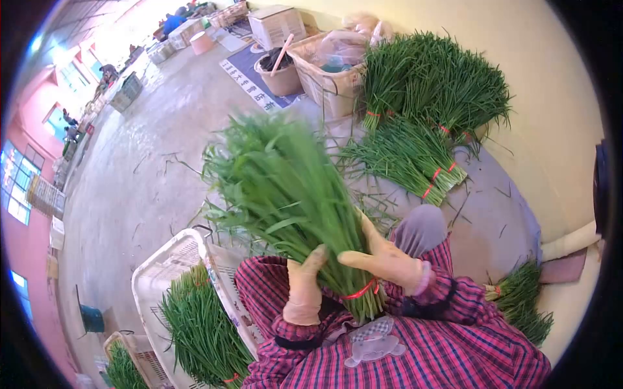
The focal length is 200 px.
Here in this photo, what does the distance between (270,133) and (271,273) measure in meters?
0.30

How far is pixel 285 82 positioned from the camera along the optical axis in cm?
112.1

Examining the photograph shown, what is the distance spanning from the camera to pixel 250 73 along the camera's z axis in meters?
1.43

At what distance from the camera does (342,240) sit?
0.27 metres

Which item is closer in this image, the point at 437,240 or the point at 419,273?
the point at 419,273

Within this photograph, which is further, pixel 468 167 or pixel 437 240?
pixel 468 167

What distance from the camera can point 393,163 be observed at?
2.678ft

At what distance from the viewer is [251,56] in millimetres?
1579

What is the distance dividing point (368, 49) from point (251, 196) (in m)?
0.84

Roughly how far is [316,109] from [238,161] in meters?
0.95

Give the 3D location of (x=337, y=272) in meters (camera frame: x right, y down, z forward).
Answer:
(0.052, 0.129, 0.293)

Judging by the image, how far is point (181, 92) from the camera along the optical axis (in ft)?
5.48

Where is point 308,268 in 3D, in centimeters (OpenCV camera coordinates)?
(0.6, 11.5, 27.9)

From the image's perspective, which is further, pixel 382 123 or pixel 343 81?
pixel 382 123

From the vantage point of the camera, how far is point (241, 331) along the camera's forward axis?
411 mm

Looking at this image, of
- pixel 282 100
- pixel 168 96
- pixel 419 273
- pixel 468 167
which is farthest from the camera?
pixel 168 96

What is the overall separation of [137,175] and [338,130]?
5.526ft

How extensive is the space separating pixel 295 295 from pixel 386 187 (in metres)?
0.71

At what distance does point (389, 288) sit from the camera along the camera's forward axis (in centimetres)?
38.7

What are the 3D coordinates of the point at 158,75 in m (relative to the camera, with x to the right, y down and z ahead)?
(-2.499, -1.958, 2.299)

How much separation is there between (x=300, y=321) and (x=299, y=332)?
0.02 metres

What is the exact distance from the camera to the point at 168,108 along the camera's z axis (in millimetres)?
1622

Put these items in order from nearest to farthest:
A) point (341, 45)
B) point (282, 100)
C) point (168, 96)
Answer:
point (341, 45), point (282, 100), point (168, 96)
